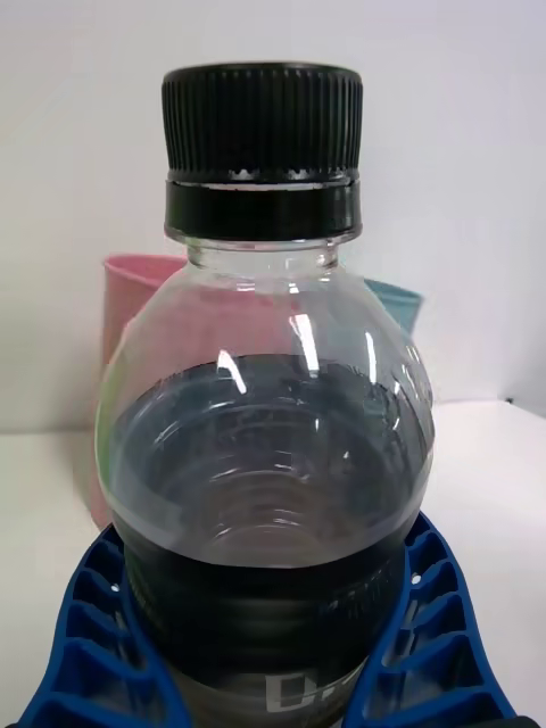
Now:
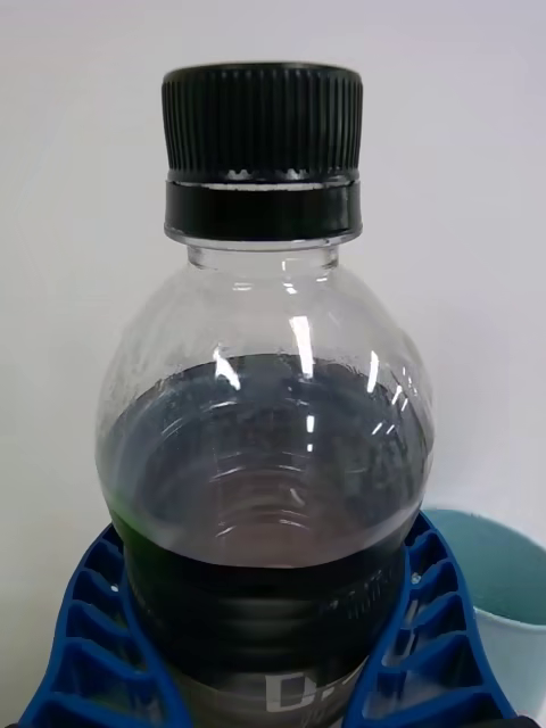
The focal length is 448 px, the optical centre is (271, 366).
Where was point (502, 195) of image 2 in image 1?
out of view
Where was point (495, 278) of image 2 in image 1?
[379, 69]
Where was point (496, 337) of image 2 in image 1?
[380, 123]
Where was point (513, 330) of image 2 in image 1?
[394, 120]
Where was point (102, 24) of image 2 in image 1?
out of view
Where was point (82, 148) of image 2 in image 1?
out of view
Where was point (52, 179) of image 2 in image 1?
out of view
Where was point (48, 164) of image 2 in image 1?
out of view
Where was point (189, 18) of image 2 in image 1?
out of view
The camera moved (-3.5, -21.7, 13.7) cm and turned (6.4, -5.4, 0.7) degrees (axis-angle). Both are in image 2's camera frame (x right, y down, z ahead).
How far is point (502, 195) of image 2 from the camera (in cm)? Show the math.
Same point in image 1: out of view, so can't triangulate
Estimated depth: about 41.0 cm
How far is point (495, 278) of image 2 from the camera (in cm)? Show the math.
Same point in image 1: (379, 69)
Lens distortion: small
With the camera's turn undone = (379, 69) rotated by (-6.4, 5.4, -0.7) degrees = (413, 128)
Shift in y = 128 - 278 = -150 px
Pixels from centre = 128 - 366 = -238 px
Depth = (focal length * move down - pixels from centre * move ahead) / shift = (448 * (-21.7) - (-238) * 13.7) / (-150) = (-9721.6 - (-3260.6)) / (-150) = -6461 / (-150) = 43.1 cm
